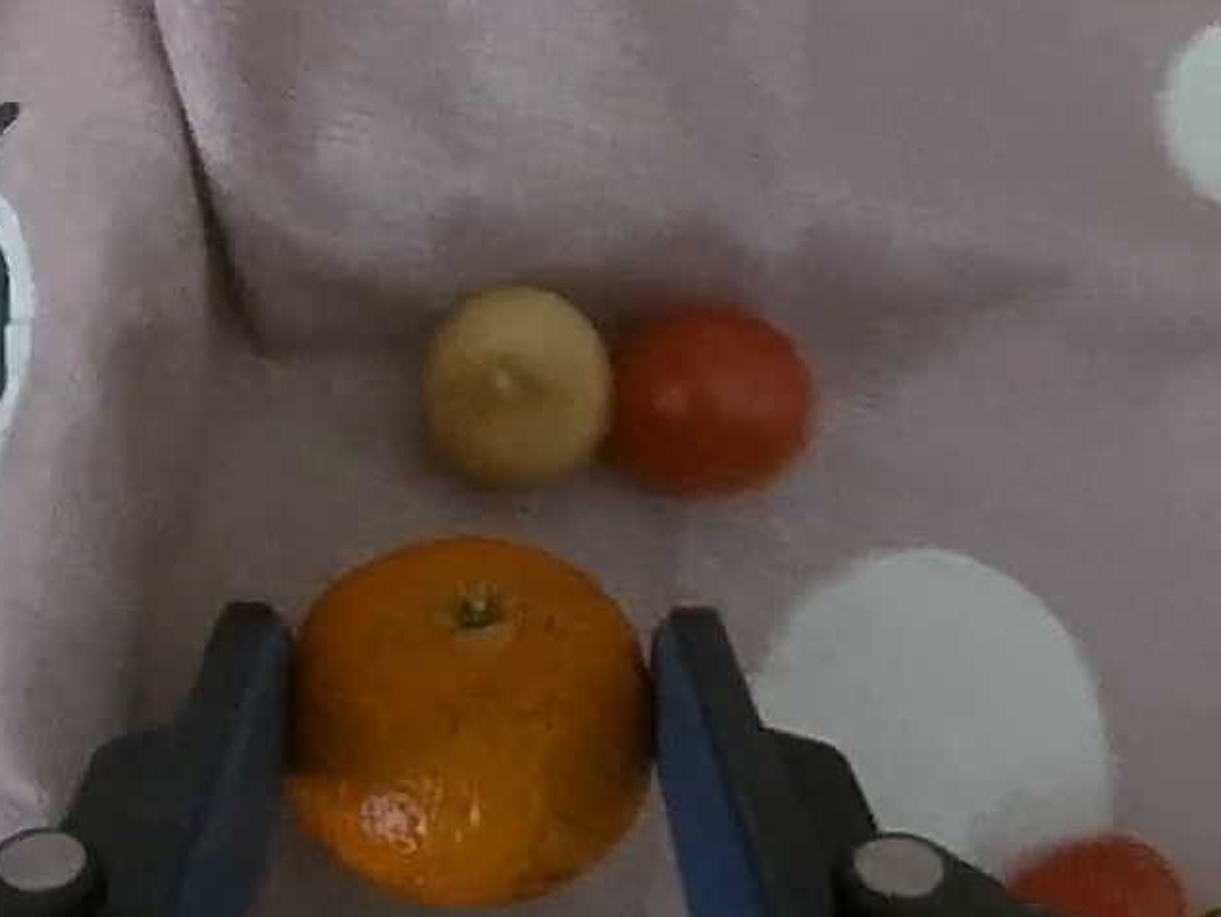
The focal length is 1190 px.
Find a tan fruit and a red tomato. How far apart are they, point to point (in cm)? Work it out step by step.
Tan fruit: pixel (519, 366), depth ≈ 14.9 cm
Red tomato: pixel (711, 393), depth ≈ 15.4 cm
Gap across the image ≈ 2.6 cm
Depth gap = 15.4 - 14.9 = 0.5 cm
Straight-line distance = √(gap across the image² + depth gap²) = √(2.6² + 0.5²) = 2.6 cm
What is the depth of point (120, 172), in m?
0.131
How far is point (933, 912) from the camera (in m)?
0.071
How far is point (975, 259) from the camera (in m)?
0.169
